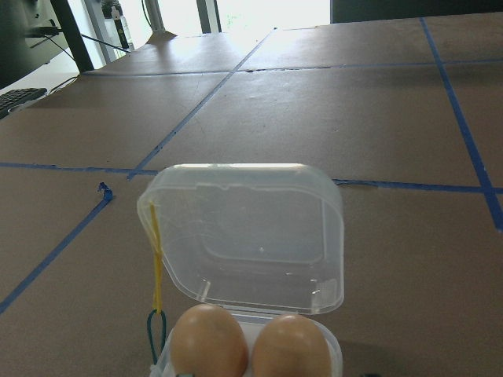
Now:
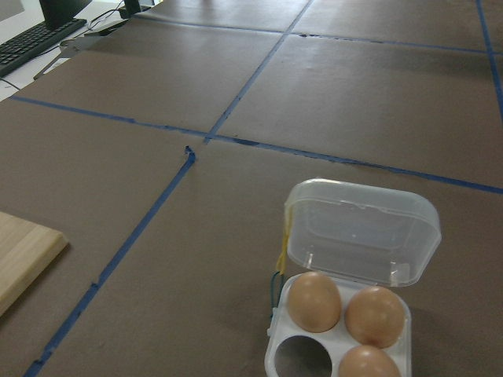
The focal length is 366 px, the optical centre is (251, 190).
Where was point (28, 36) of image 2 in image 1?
out of view
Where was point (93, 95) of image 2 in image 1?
[19, 147]
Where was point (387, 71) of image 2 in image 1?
[333, 90]
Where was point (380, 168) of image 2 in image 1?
hidden
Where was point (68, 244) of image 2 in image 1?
out of view
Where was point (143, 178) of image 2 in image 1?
[48, 223]
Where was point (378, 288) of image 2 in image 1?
[289, 316]
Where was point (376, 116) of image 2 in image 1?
[320, 132]
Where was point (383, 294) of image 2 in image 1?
[295, 323]
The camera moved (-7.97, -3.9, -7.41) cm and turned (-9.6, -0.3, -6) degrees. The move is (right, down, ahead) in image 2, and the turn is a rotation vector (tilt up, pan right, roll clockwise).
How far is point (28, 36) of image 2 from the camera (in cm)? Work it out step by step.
Match in image 1: out of view, so can't triangulate
Depth ≈ 110.3 cm
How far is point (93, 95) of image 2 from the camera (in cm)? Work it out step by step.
Match in image 1: (19, 147)
Lens distortion: small
Without the rotation = (19, 147) rotated by (9.6, 0.3, 6) degrees = (22, 58)
Shift in x = 22 − 93 = -71 px
Pixels from centre = 22 − 251 = -229 px
Depth = (focal length × move right − pixels from centre × move ahead) / shift = (366 × (-7.97) − (-229) × (-7.41)) / (-71) = (-2917.02 − 1696.89) / (-71) = -4613.91 / (-71) = 65.0 cm
